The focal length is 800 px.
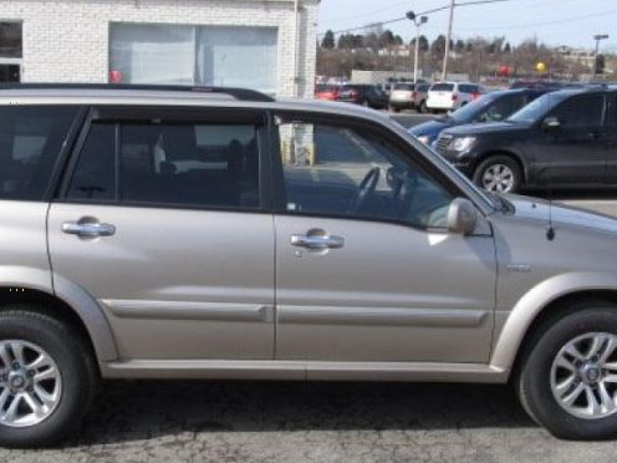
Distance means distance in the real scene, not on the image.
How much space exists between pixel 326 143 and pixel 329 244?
568 mm

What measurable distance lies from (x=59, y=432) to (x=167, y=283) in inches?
35.9

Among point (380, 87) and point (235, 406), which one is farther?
point (380, 87)

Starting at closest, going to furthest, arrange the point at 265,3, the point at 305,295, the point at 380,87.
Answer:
the point at 305,295 < the point at 265,3 < the point at 380,87

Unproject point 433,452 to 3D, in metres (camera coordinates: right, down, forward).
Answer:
(0.61, 1.09, 4.00)

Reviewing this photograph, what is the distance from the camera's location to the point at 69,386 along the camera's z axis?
380 centimetres

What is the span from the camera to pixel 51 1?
15.3 metres

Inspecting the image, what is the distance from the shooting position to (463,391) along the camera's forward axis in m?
4.79

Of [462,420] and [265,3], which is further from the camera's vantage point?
[265,3]

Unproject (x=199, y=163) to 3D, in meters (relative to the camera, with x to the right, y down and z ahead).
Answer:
(-0.54, -0.34, 3.91)

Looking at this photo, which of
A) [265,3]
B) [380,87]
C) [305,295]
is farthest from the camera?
[380,87]

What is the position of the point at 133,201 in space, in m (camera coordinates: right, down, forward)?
(-0.85, -0.15, 3.81)

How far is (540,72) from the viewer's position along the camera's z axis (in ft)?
251

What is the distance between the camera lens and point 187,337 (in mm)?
3859

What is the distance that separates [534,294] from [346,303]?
3.00ft

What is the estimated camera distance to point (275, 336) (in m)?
3.89

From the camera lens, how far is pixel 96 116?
389 centimetres

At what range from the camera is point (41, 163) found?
3.82m

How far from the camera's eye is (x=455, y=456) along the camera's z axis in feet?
13.0

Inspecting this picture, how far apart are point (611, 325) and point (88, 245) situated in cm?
258

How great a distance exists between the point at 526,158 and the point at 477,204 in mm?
8722

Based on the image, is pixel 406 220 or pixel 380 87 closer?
pixel 406 220

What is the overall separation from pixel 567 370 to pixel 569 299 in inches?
14.1
